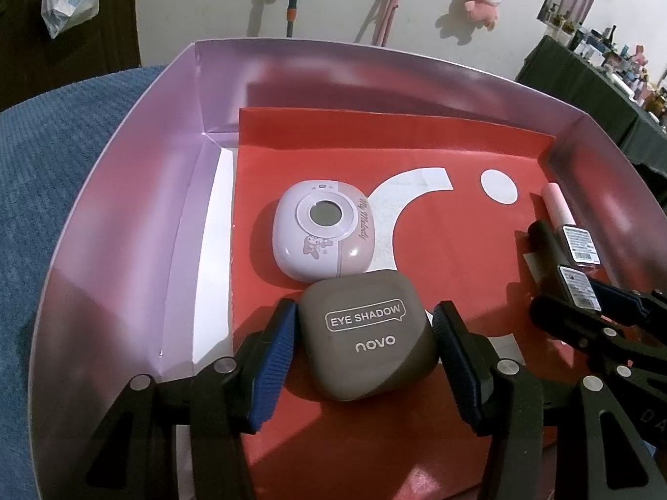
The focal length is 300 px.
With the gripper opened to 0.024 m, will the pink round compact @ x=323, y=231 fit between the fingers? (Y/N) N.
What's the distance to the taupe eye shadow case @ x=367, y=349 from the camera position in metres? 0.101
How far back from the lens is the pink-walled tray @ x=121, y=221 in metres? 0.085
distance camera the pink round compact @ x=323, y=231
Measure in metres. 0.126
